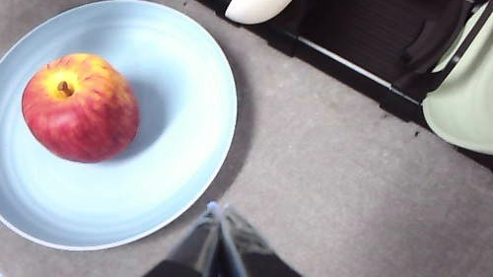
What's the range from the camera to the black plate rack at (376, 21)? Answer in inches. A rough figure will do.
approx. 14 inches
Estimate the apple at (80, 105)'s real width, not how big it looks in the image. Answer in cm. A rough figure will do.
approx. 7 centimetres
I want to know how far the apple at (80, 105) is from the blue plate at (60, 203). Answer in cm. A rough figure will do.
approx. 9 centimetres
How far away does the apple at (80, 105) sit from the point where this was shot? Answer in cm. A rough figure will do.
approx. 28 centimetres
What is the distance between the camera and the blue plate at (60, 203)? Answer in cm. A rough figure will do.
approx. 32 centimetres
